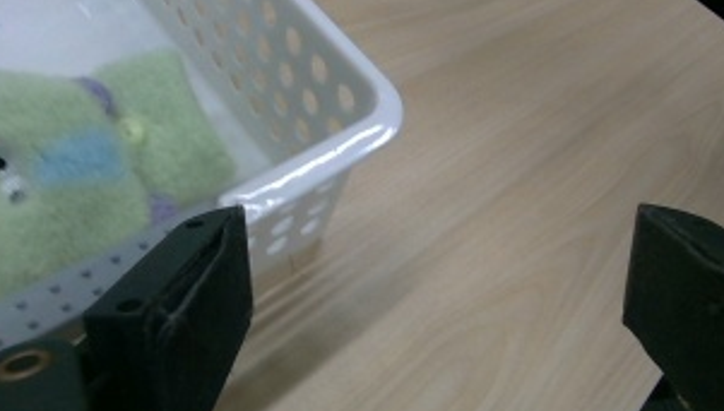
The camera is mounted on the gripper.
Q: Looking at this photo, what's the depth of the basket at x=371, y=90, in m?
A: Maybe 0.158 m.
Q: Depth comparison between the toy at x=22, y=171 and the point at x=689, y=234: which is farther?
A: The toy at x=22, y=171 is deeper.
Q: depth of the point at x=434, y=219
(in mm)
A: Looks like 239 mm.
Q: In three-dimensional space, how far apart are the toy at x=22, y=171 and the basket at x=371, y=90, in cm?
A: Roughly 10.1 cm.
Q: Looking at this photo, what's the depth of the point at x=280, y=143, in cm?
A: 21.8 cm, roughly.
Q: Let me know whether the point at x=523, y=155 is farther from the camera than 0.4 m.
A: Nope.
